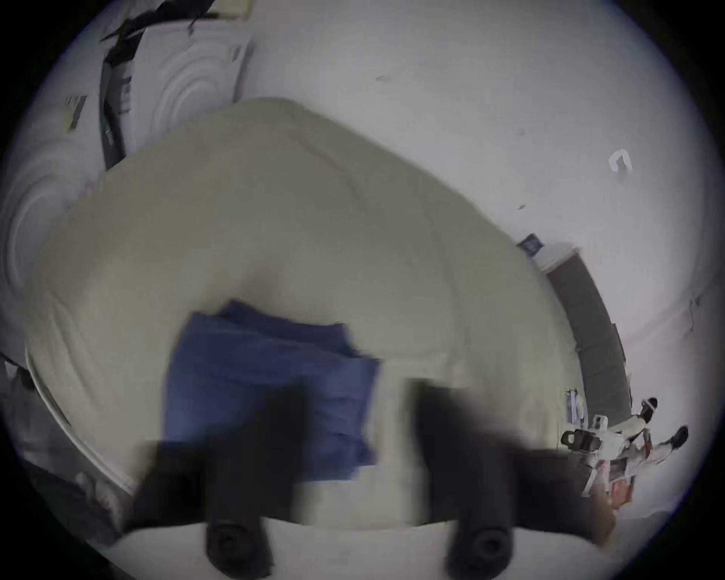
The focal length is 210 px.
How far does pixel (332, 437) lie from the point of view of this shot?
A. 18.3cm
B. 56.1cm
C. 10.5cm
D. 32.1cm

A

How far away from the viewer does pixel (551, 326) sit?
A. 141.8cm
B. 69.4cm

B

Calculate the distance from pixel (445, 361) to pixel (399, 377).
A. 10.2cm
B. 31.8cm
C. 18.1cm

A

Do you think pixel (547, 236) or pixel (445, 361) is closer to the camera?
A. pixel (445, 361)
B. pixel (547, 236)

A

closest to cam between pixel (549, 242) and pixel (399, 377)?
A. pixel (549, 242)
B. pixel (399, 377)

B

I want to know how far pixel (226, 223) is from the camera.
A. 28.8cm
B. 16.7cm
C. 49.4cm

A

